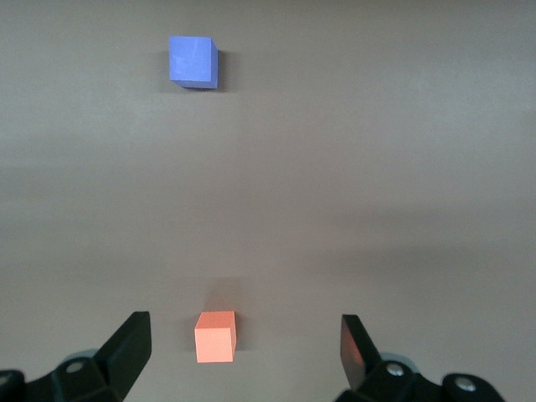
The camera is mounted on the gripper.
If the photo were a map with north at the top, would the orange block at (214, 327) be south of the blue block at (193, 54)?
1. no 2. yes
-> 2
Someone who gets it right says the blue block at (193, 54) is on which side of the gripper in the camera view, right or left?
1. left 2. right
-> 1
